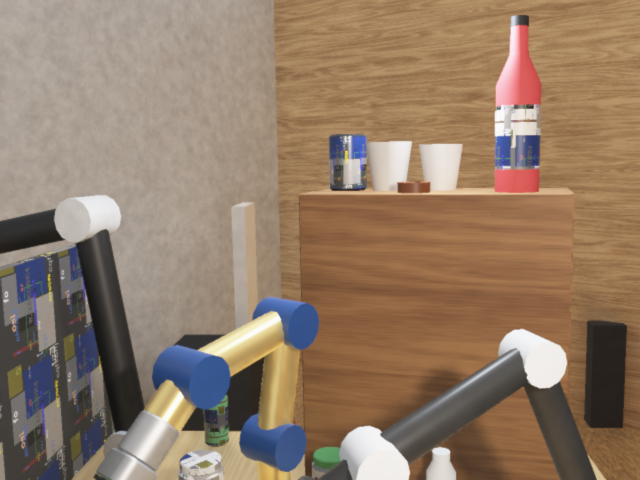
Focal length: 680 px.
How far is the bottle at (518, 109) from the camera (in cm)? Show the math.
Physical span ≈ 30.1 cm
Endpoints: (518, 15), (518, 192)
Span in pixels = 192 - 15 = 177 px
Depth = focal length × physical span / span in pixels = 680 × 30.1 / 177 = 115.6 cm
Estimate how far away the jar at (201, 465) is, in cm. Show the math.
Physical span ≈ 6.6 cm
Endpoints: (180, 465), (221, 465)
Span in pixels = 221 - 180 = 41 px
Depth = focal length × physical span / span in pixels = 680 × 6.6 / 41 = 109.5 cm
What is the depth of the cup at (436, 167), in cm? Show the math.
Physical span ≈ 6.7 cm
Endpoints: (422, 167), (458, 167)
Span in pixels = 458 - 422 = 36 px
Depth = focal length × physical span / span in pixels = 680 × 6.7 / 36 = 126.6 cm
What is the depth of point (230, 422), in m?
3.305
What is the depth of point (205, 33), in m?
3.976
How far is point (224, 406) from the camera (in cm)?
149.1
